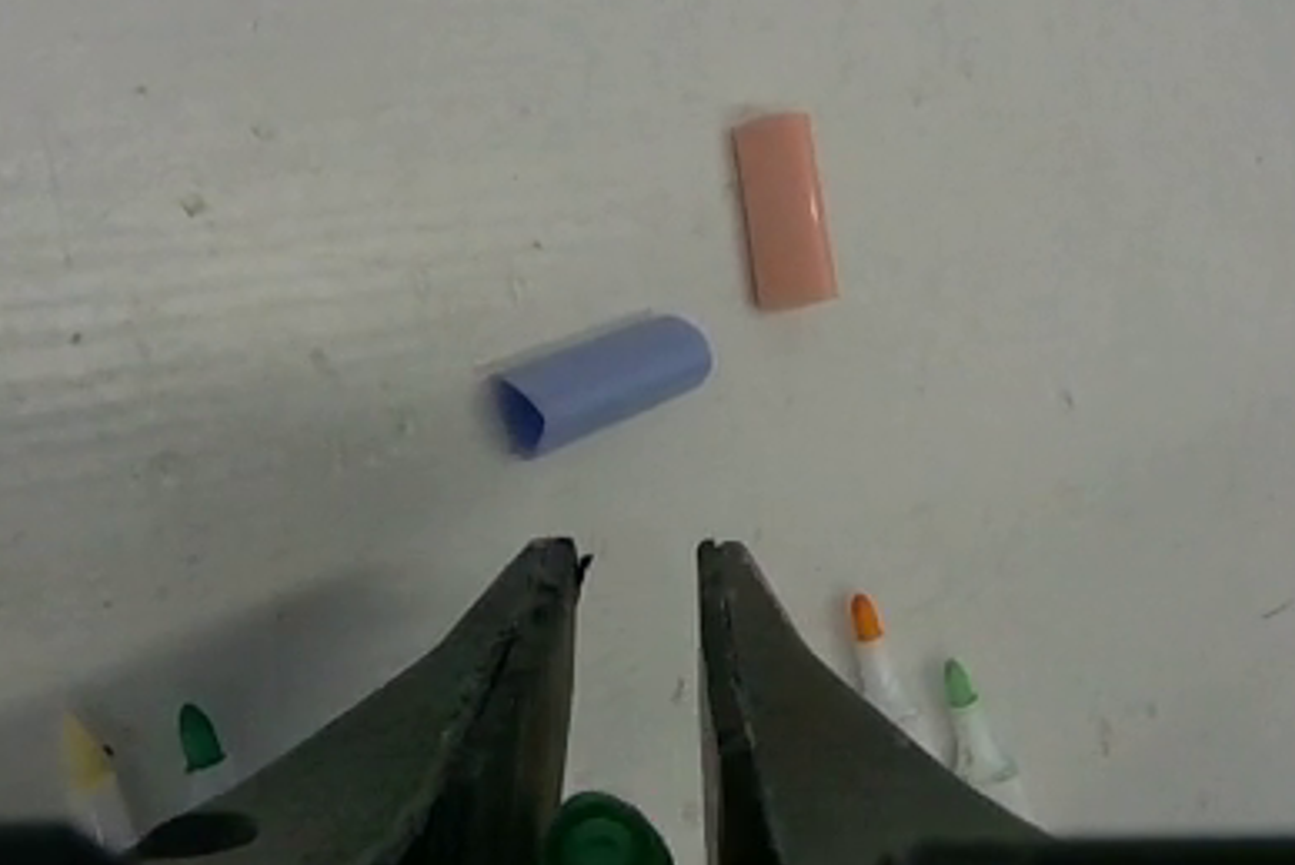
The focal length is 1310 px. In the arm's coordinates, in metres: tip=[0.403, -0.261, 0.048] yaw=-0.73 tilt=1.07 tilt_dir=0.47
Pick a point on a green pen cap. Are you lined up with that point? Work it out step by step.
Green pen cap: at (605, 856)
Going straight down, the gripper lands at: (501, 553)
Error right in the image ≈ -0.021 m (measured in the arm's xy plane; from this camera angle, the point appears right of the landing spot)
Error up in the image ≈ -0.023 m
Image right, in the arm's axes = (cos(yaw), sin(yaw)) = (cos(-0.73), sin(-0.73)) = (0.745, -0.667)
Image up, in the arm's axes = (-sin(yaw), cos(yaw)) = (0.667, 0.745)
Move = error right · image right + error up · image up = -0.021 · (0.745, -0.667) + (-0.023) · (0.667, 0.745) = (-0.031, -0.003) m
Goal = tip + move = (0.403, -0.261) + (-0.031, -0.003) = (0.372, -0.264) m
Length of the move = √((-0.031)² + (-0.003)²) = 0.031 m
Lined up (within 0.02 m)? 0.031 ≥ 0.02, so no
